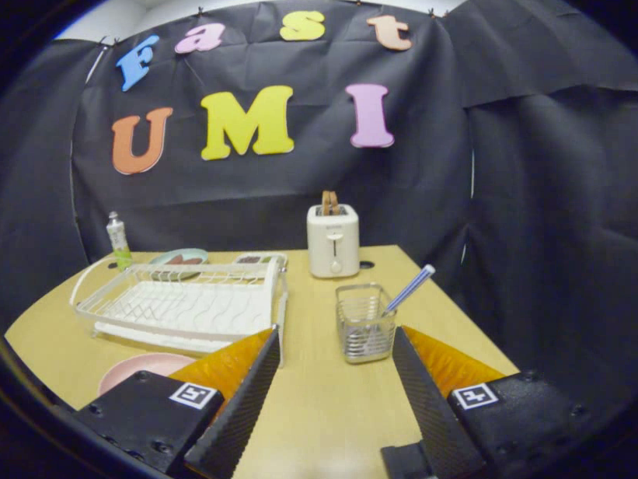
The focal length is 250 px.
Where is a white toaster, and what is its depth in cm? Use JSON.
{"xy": [334, 230], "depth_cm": 56.5}
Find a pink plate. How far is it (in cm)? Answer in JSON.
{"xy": [162, 362], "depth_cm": 23.2}
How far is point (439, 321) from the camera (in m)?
0.384
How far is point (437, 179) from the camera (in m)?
0.917
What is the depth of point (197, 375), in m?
0.079
